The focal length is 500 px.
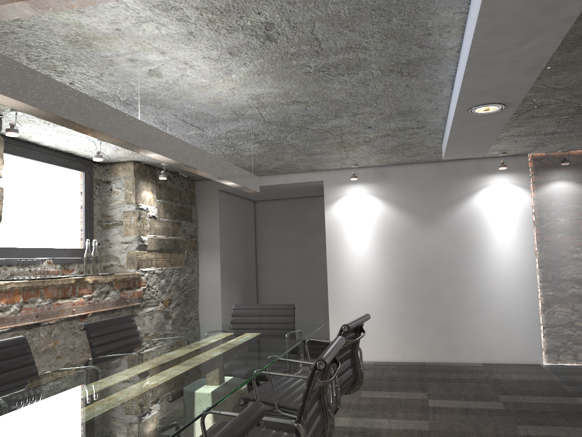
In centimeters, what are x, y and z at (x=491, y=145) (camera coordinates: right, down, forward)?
(163, -59, 409)

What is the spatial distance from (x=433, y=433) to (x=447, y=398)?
833mm

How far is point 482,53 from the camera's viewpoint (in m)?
2.18

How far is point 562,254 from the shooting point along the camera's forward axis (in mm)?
4179

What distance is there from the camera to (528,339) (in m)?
5.15

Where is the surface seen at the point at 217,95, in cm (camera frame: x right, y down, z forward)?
(-44, -74, 304)

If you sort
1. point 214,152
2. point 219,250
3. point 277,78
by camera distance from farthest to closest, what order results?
1. point 219,250
2. point 214,152
3. point 277,78

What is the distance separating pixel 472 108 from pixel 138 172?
10.5 feet

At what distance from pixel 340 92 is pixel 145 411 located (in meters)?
2.17

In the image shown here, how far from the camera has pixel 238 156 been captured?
4864mm

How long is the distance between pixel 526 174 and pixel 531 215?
436 mm

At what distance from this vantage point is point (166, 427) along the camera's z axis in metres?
1.38

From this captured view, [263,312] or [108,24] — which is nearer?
[108,24]

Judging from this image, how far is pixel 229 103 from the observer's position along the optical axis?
320 centimetres

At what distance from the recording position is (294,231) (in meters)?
7.24

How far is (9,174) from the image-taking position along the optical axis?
12.6 ft

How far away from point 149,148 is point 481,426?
2792 mm

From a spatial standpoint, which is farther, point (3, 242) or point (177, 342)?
point (3, 242)

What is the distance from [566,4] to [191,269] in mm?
4833

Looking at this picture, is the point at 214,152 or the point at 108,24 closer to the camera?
the point at 108,24

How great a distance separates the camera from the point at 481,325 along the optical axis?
526 centimetres

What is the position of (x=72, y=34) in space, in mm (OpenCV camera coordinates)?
(-945, -793, 2179)

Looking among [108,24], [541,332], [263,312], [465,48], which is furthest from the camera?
[541,332]
